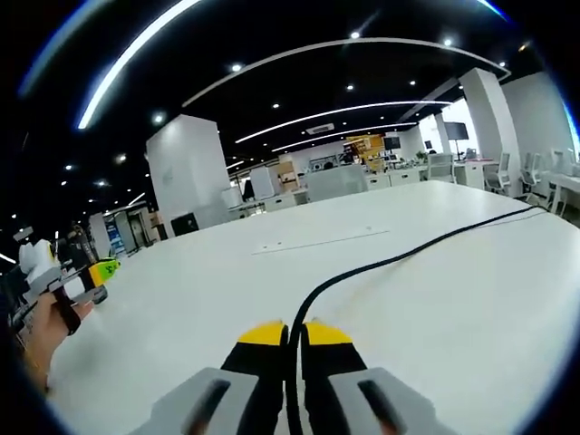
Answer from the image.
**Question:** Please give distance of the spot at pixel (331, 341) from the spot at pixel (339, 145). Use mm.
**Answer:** Straight line: 5954 mm.

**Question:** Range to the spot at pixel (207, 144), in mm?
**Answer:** Maybe 2872 mm.

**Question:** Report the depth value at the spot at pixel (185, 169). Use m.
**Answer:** Approximately 2.475 m.

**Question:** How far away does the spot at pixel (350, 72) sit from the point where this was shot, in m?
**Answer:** Approximately 2.694 m.

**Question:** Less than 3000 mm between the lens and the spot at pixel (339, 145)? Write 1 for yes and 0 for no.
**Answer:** 0

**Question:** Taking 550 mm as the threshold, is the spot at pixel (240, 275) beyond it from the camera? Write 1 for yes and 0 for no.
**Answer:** 0

